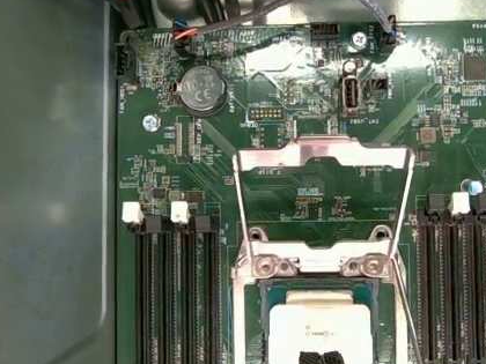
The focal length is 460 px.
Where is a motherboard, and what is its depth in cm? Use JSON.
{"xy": [287, 114], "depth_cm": 20.6}
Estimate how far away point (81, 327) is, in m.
0.18
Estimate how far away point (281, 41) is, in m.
0.21
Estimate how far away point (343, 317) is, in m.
0.19
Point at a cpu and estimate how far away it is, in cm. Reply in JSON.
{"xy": [317, 340], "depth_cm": 19.3}
